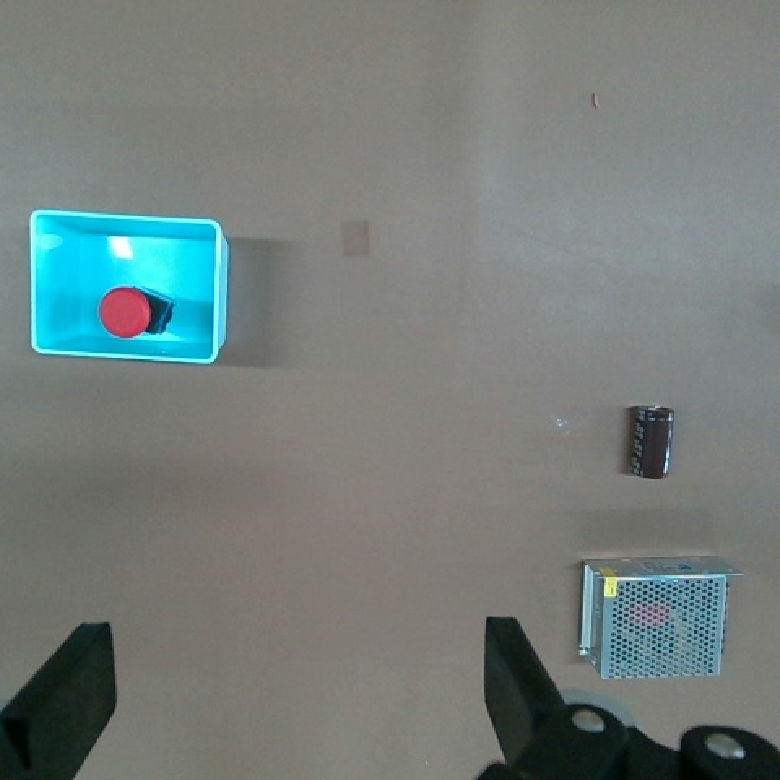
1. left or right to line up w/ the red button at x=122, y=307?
Left.
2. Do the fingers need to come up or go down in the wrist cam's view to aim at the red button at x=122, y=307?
Up.
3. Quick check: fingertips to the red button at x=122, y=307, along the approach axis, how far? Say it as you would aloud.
Thirty-two centimetres.
